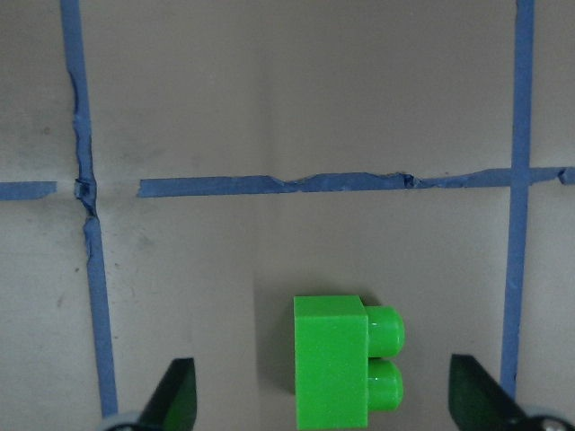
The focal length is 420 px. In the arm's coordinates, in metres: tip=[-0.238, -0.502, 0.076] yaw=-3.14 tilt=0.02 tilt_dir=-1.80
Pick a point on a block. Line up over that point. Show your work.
Block: pixel (346, 360)
Spot straight below the gripper: (312, 320)
Error right in the image ≈ 0.017 m
Error up in the image ≈ -0.022 m
Image right, in the arm's axes = (cos(yaw), sin(yaw)) = (cos(-3.14), sin(-3.14)) = (-1.000, -0.002)
Image up, in the arm's axes = (-sin(yaw), cos(yaw)) = (0.002, -1.000)
Move = error right × image right + error up × image up = 0.017 × (-1.000, -0.002) + (-0.022) × (0.002, -1.000) = (-0.017, 0.022) m
Goal = tip + move = (-0.238, -0.502) + (-0.017, 0.022) = (-0.255, -0.480) m
Length of the move = √((-0.017)² + 0.022²) = 0.028 m
Lined up before the move (within 0.02 m)? 0.028 ≥ 0.02, so no
